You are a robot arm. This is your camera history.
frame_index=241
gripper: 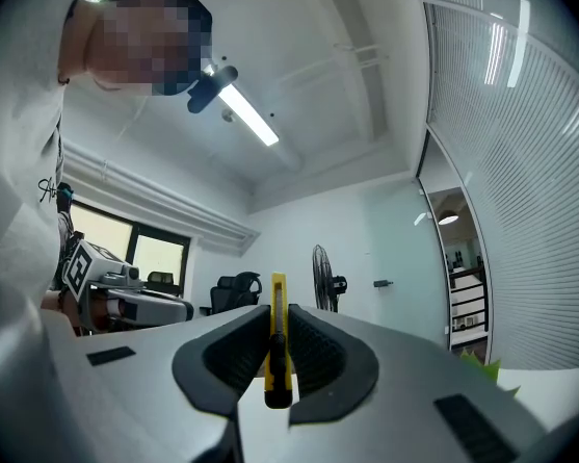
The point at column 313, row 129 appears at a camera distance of 2.38 m.
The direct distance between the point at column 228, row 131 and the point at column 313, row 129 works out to 1.43 m.
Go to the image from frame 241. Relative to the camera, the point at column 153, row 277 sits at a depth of 1.55 m.
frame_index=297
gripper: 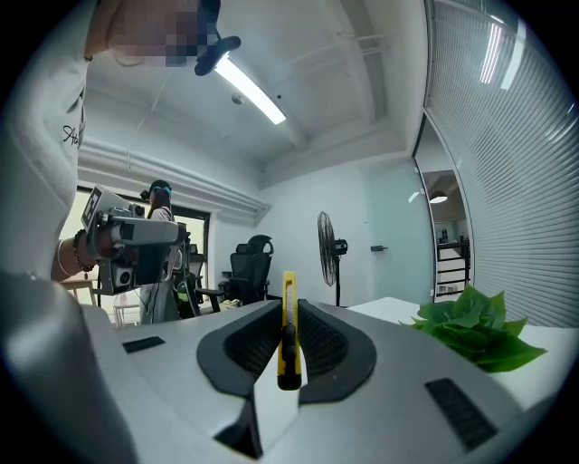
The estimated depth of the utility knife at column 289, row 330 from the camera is 0.09 m.
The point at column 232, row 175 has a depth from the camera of 2.59 m.
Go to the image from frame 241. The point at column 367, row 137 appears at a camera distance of 2.38 m.
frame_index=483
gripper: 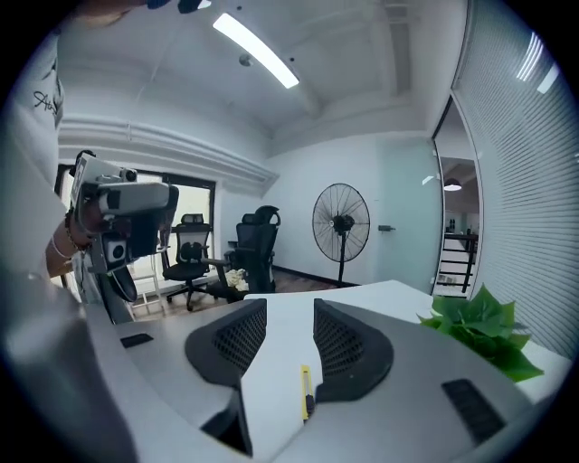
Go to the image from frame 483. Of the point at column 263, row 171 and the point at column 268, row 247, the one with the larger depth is the point at column 263, row 171.
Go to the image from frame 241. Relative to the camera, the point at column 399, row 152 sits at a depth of 2.11 m.
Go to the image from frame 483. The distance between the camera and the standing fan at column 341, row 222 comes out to 1.31 m.
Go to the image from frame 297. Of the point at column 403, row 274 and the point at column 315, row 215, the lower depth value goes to the point at column 403, row 274.
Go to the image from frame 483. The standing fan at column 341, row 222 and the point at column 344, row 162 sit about 1.30 m from each other.
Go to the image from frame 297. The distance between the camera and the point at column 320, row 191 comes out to 2.37 m.
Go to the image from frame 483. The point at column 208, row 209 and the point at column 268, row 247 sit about 1.80 m from each other.
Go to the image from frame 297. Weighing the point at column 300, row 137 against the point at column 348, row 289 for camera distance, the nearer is the point at column 348, row 289.
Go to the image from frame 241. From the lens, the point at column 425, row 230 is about 1.65 m away.
